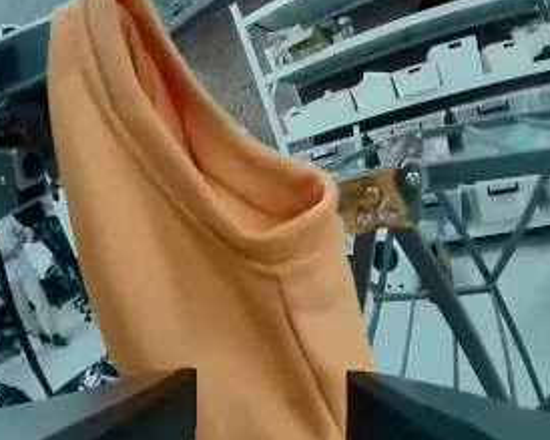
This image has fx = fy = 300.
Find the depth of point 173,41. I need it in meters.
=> It's about 2.782 m away.
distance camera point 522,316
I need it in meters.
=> 1.075 m.
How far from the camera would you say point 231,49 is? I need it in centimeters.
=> Around 256.7 cm.
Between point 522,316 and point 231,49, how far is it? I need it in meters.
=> The distance is about 2.884 m.
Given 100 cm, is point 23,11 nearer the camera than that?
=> no
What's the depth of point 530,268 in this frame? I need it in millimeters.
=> Maybe 1341 mm.
